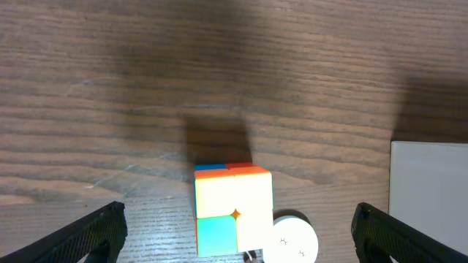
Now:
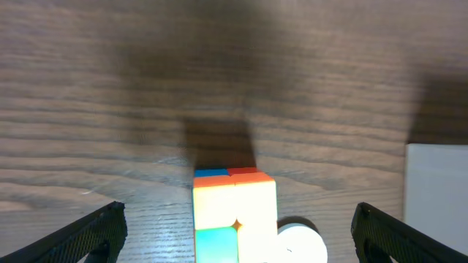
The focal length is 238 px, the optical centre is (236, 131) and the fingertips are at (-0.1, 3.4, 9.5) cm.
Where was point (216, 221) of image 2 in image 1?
[216, 210]
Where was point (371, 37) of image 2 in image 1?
[358, 41]
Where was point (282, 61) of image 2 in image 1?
[276, 62]
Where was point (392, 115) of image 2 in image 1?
[378, 114]
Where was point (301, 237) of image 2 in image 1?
[295, 229]
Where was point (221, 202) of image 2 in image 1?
[221, 192]
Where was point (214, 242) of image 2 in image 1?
[215, 229]
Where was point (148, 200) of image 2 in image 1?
[149, 194]
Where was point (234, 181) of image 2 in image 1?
[233, 173]
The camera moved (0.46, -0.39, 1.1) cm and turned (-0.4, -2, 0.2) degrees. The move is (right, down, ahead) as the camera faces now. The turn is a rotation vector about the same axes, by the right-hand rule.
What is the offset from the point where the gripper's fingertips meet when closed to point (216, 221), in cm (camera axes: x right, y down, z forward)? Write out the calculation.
Same point in image 1: (216, 210)
Lens distortion: small
With the camera's turn undone = (216, 210) rotated by (0.4, 2, -0.2) degrees = (225, 208)
Parallax in y = 208 − 221 = -13 px
Pixels from centre = 208 − 131 = 77 px
Depth = (focal length × move down − pixels from centre × move ahead) / parallax = (238 × (-0.39) − 77 × 1.1) / (-13) = (-92.82 − 84.7) / (-13) = -177.52 / (-13) = 13.7 cm
Right of the camera = (x − centre x) × depth / focal length = (216 − 236) × 13.7 / 238 = -1.2 cm
Down from the camera = (y − centre y) × depth / focal length = (221 − 131) × 13.7 / 238 = 5.2 cm
Offset = (right, down, depth) − fingertips = (-1.2, 5.2, 13.7) − (-0.1, 3.4, 9.5) = (-1.1, 1.8, 4.2) cm
Between the fingers? no
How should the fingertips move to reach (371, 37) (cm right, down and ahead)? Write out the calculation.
Same point in image 1: (358, 41)
Lens distortion: small
With the camera's turn undone = (358, 41) rotated by (0.4, 2, -0.2) degrees = (369, 37)
Parallax in x = 369 − 371 = -2 px, too small to triangulate
Depth by eye ≈ 20.6 cm
Right of the camera ≈ 11.8 cm
Down from the camera ≈ -8.3 cm
Offset = (right, down, depth) − fingertips = (11.8, -8.3, 20.6) − (-0.1, 3.4, 9.5) = (11.9, -11.7, 11.1) cm
Between the fingers? no
